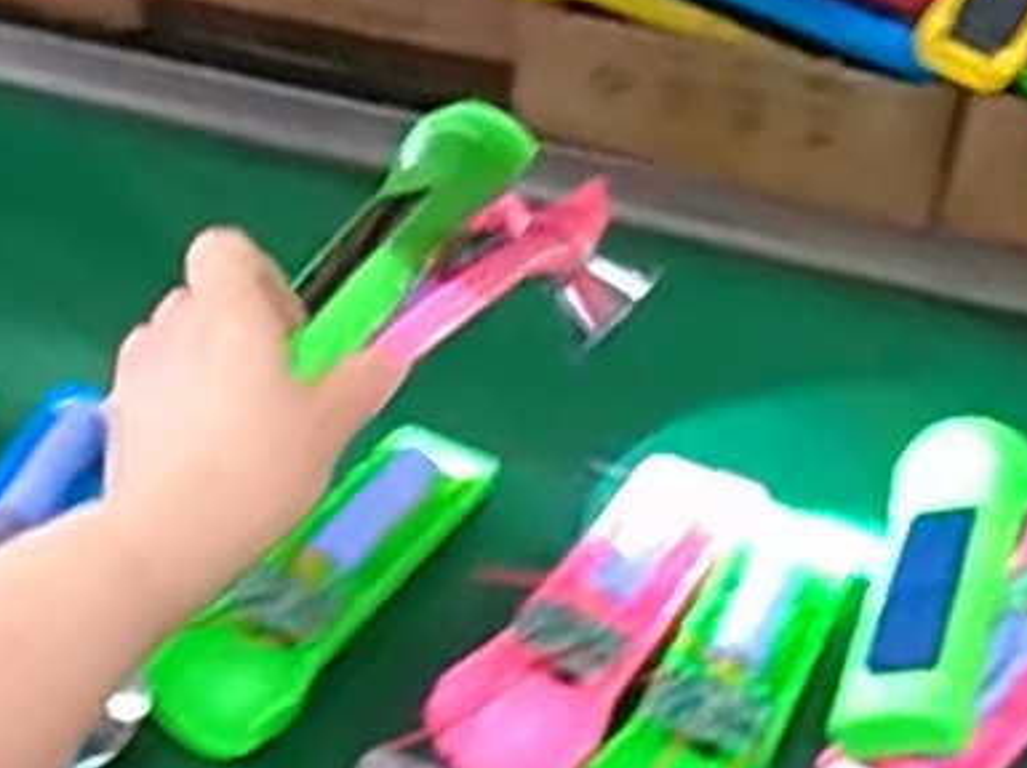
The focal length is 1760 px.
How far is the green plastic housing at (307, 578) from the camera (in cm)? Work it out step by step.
Edge pixels: (171, 741), (465, 448)
Actual size: about 14.4 cm
Apparent size = sqrt((465 - 171)^2 + (741 - 448)^2) = 415 px
Depth = focal length * actual size / apparent size = 1760 * 14.4 / 415 = 61.1 cm
